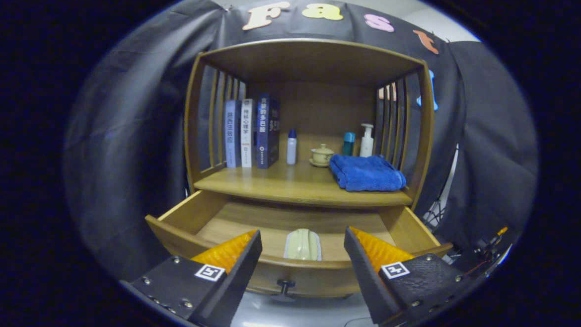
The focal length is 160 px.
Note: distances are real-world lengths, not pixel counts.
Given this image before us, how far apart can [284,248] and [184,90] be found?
86.6 centimetres

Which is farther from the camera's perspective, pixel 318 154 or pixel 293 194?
pixel 318 154

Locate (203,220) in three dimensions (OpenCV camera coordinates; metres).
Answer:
(-0.229, 0.166, 0.355)

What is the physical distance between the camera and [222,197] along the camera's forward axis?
458 millimetres

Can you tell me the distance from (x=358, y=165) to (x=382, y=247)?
315 millimetres

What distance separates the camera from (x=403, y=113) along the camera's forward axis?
0.370 metres

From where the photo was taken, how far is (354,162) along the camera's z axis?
0.409 meters

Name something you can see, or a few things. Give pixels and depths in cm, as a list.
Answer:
- countertop (281,183): 39.3 cm
- drawer (221,218): 39.7 cm
- wooden cabinet (308,123): 62.7 cm
- blue towel (366,172): 34.5 cm
- knob (284,285): 16.8 cm

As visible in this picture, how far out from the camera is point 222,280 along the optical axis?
0.198 feet

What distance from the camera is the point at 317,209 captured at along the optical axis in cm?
46.3

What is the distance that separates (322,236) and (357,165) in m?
0.215

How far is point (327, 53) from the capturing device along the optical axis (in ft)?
1.008

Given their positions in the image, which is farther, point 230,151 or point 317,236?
point 230,151

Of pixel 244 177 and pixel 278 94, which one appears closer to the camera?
pixel 244 177

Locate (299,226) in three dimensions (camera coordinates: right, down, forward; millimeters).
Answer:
(20, 180, 381)

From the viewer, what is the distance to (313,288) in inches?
6.92

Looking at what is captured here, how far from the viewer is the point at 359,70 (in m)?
0.390

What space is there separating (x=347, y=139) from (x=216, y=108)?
44.7 cm
